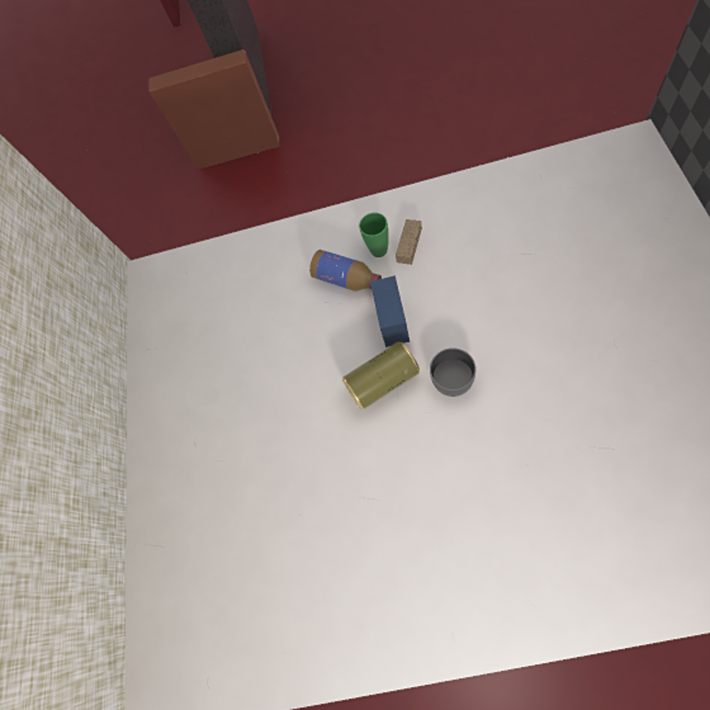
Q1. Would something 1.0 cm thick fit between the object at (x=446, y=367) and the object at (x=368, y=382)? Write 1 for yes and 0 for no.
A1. 1

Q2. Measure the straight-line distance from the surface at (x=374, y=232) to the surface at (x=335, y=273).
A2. 12.1 cm

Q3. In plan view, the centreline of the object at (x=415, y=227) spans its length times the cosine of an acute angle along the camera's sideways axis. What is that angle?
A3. 74 degrees

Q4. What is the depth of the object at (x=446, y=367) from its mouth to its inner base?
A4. 3.8 cm

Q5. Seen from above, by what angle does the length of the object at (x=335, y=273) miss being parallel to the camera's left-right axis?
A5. 25 degrees

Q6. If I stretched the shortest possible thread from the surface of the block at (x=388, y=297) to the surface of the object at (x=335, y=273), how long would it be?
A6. 1.2 cm

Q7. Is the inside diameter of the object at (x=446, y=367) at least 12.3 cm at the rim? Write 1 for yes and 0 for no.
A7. 0

